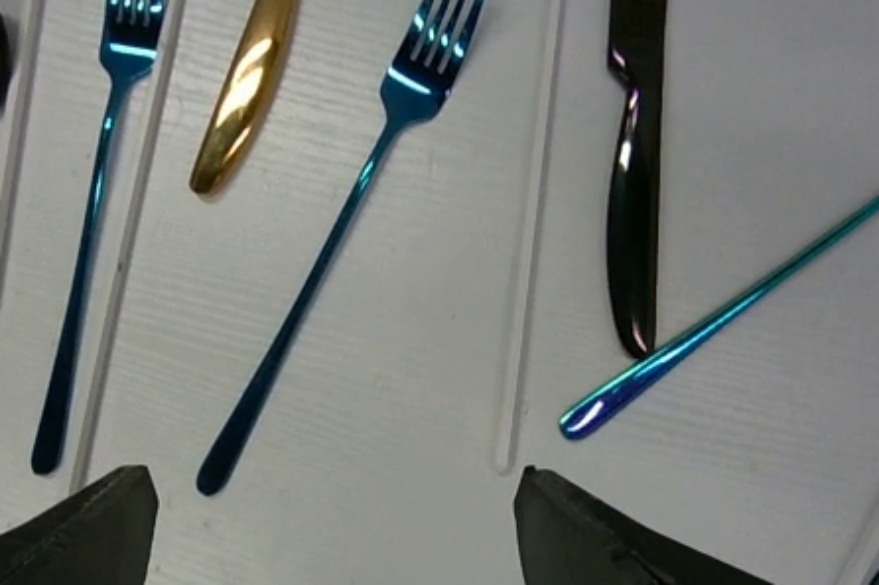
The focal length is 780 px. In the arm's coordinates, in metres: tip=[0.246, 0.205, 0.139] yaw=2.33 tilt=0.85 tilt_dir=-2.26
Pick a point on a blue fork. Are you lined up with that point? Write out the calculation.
Blue fork: at (414, 89)
Going straight down, the gripper lands at: (390, 428)
Error right in the image ≈ 0.011 m
Error up in the image ≈ 0.122 m
Image right, in the arm's axes = (cos(yaw), sin(yaw)) = (cos(2.33), sin(2.33)) = (-0.688, 0.725)
Image up, in the arm's axes = (-sin(yaw), cos(yaw)) = (-0.725, -0.688)
Move = error right × image right + error up × image up = 0.011 × (-0.688, 0.725) + 0.122 × (-0.725, -0.688) = (-0.096, -0.076) m
New position = tip + move = (0.246, 0.205) + (-0.096, -0.076) = (0.150, 0.129) m
Distance to move = √((-0.096)² + (-0.076)²) = 0.122 m
Lined up (within 0.02 m)? 0.122 ≥ 0.02, so no
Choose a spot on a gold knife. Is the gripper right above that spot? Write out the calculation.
Gold knife: at (259, 46)
Going straight down, the gripper lands at: (390, 428)
Error right in the image ≈ -0.046 m
Error up in the image ≈ 0.142 m
Image right, in the arm's axes = (cos(yaw), sin(yaw)) = (cos(2.33), sin(2.33)) = (-0.688, 0.725)
Image up, in the arm's axes = (-sin(yaw), cos(yaw)) = (-0.725, -0.688)
Move = error right × image right + error up × image up = -0.046 × (-0.688, 0.725) + 0.142 × (-0.725, -0.688) = (-0.071, -0.131) m
New position = tip + move = (0.246, 0.205) + (-0.071, -0.131) = (0.175, 0.074) m
Distance to move = √((-0.071)² + (-0.131)²) = 0.149 m
Lined up (within 0.02 m)? 0.149 ≥ 0.02, so no
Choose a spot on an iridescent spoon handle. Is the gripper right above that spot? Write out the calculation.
Iridescent spoon handle: at (751, 300)
Going straight down, the gripper lands at: (390, 428)
Error right in the image ≈ 0.125 m
Error up in the image ≈ 0.044 m
Image right, in the arm's axes = (cos(yaw), sin(yaw)) = (cos(2.33), sin(2.33)) = (-0.688, 0.725)
Image up, in the arm's axes = (-sin(yaw), cos(yaw)) = (-0.725, -0.688)
Move = error right × image right + error up × image up = 0.125 × (-0.688, 0.725) + 0.044 × (-0.725, -0.688) = (-0.118, 0.060) m
New position = tip + move = (0.246, 0.205) + (-0.118, 0.060) = (0.128, 0.265) m
Distance to move = √((-0.118)² + 0.060²) = 0.132 m
Lined up (within 0.02 m)? 0.132 ≥ 0.02, so no
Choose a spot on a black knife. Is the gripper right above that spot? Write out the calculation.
Black knife: at (637, 125)
Going straight down, the gripper lands at: (390, 428)
Error right in the image ≈ 0.087 m
Error up in the image ≈ 0.105 m
Image right, in the arm's axes = (cos(yaw), sin(yaw)) = (cos(2.33), sin(2.33)) = (-0.688, 0.725)
Image up, in the arm's axes = (-sin(yaw), cos(yaw)) = (-0.725, -0.688)
Move = error right × image right + error up × image up = 0.087 × (-0.688, 0.725) + 0.105 × (-0.725, -0.688) = (-0.136, -0.009) m
New position = tip + move = (0.246, 0.205) + (-0.136, -0.009) = (0.110, 0.196) m
Distance to move = √((-0.136)² + (-0.009)²) = 0.136 m
Lined up (within 0.02 m)? 0.136 ≥ 0.02, so no
